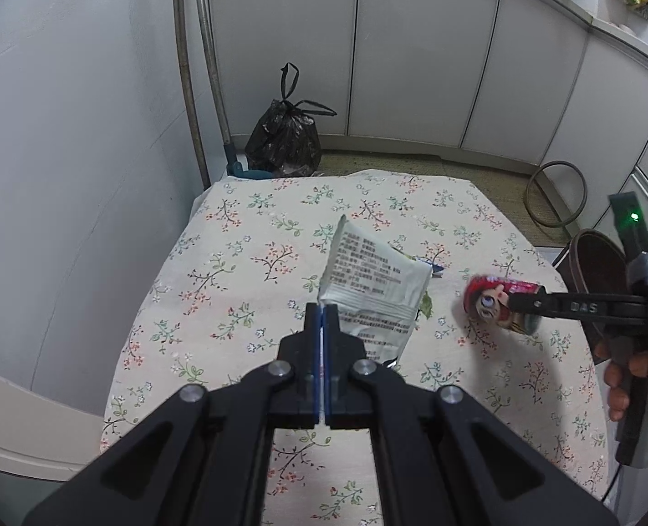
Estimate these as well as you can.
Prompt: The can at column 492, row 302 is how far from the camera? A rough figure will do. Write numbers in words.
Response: Two hundred forty-nine millimetres

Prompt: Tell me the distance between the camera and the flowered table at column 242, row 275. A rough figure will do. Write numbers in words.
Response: Three hundred thirteen millimetres

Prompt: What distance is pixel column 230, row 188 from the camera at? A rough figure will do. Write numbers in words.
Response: Three hundred ninety-two millimetres

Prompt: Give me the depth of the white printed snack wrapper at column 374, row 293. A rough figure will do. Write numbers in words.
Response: One hundred forty millimetres

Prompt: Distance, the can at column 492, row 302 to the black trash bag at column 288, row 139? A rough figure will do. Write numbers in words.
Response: Five hundred ninety-one millimetres

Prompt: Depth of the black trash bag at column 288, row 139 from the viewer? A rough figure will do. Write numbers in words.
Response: Six hundred forty-six millimetres

